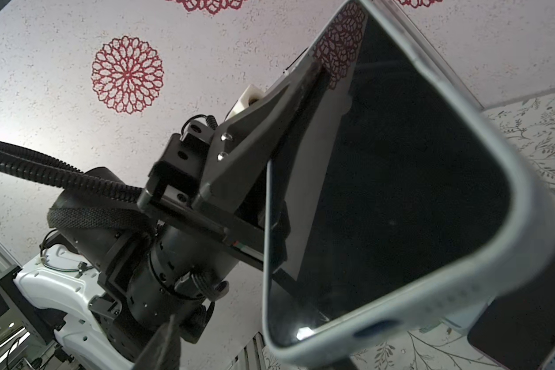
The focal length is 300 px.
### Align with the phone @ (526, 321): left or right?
Right, as far as I can tell.

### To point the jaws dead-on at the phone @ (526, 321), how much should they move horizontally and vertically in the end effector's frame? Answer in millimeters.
Go 277 mm to the right and 165 mm down.

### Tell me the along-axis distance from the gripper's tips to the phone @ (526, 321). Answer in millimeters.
That'd be 141 mm.

